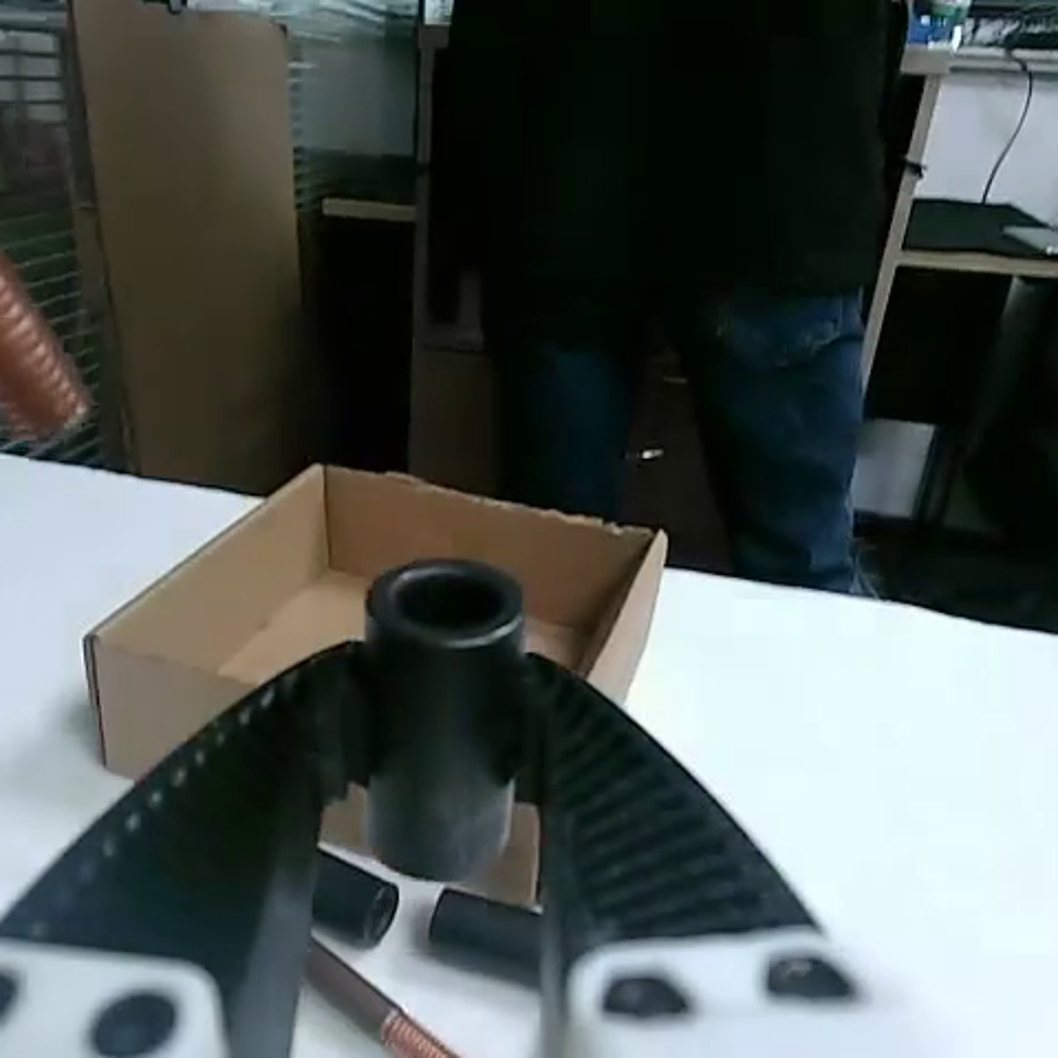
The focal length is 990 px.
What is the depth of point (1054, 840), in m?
0.309
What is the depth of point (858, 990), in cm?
7.5
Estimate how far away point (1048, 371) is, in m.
1.698
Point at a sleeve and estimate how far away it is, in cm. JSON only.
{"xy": [446, 715], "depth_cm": 12.0}
